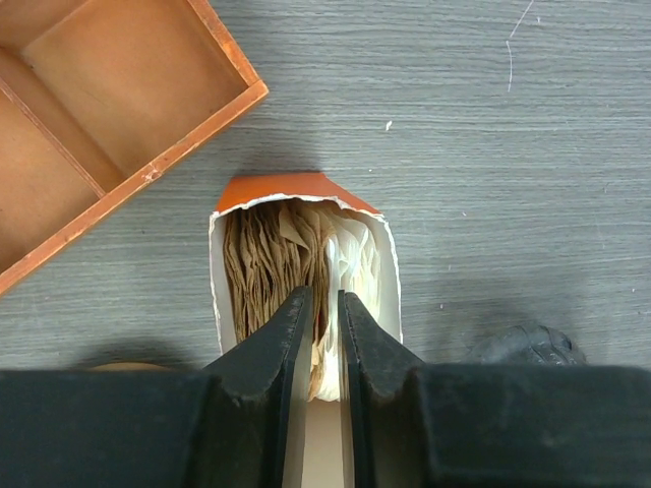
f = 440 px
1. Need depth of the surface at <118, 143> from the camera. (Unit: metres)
0.233 m
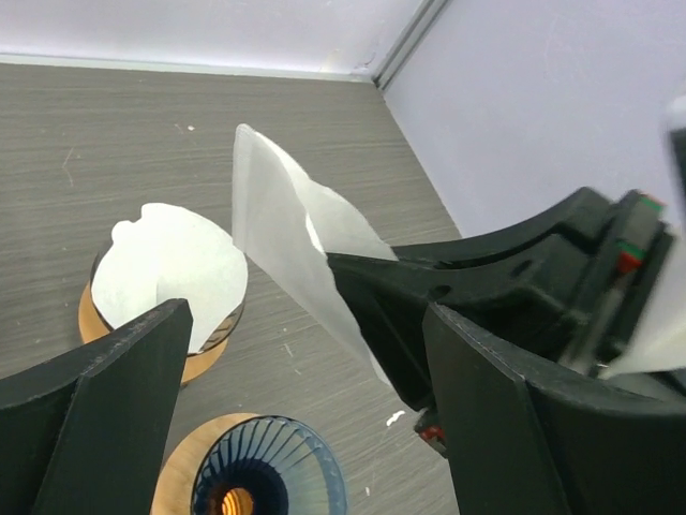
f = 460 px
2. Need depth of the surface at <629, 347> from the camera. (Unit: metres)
0.117 m
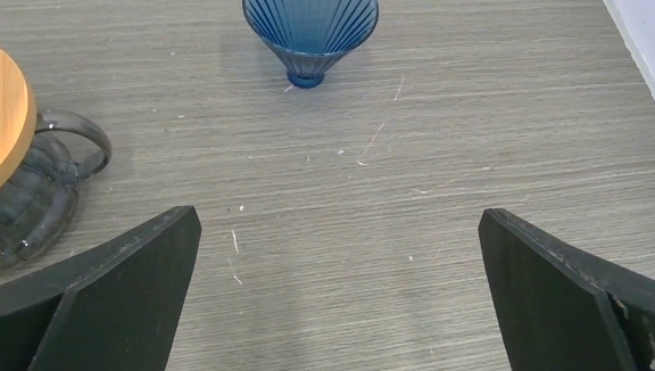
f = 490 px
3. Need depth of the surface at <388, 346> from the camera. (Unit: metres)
0.321 m
